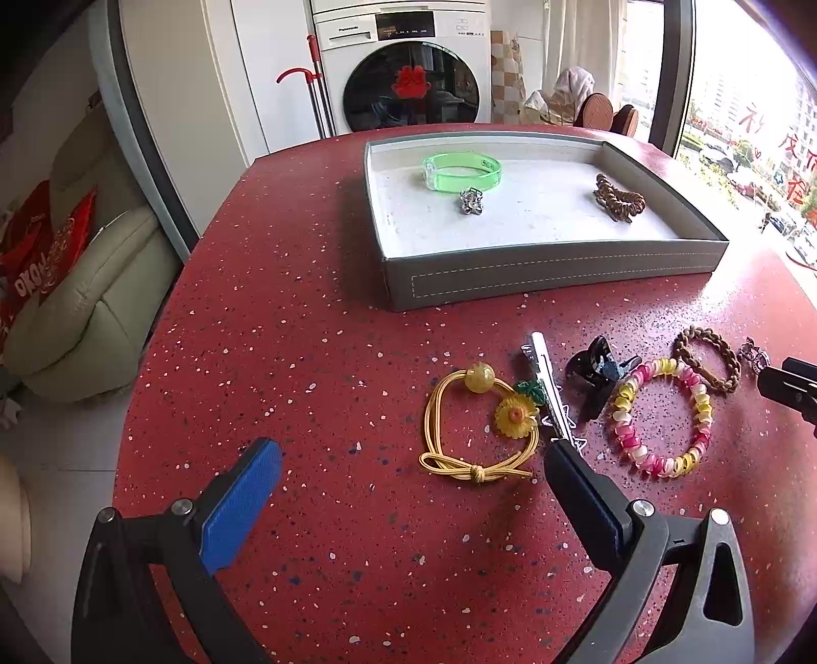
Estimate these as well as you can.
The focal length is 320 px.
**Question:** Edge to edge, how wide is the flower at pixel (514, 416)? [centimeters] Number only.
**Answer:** 1.9

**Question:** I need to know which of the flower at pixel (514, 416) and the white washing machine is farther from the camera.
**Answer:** white washing machine

